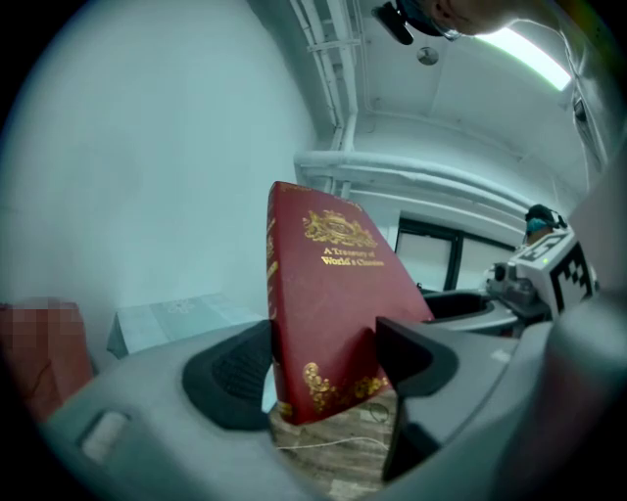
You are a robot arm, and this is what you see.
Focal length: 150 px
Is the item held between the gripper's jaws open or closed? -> The item held between the jaws is closed.
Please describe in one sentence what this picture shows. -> A gripper with dark-tipped jaws holds a dark red book with gold decoration in a room with pale walls, overhead pipes and a bright ceiling light.
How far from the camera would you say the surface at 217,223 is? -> 0.779 m.
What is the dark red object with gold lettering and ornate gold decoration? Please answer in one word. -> Book
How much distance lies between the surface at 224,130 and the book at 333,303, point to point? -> 1.052 m.
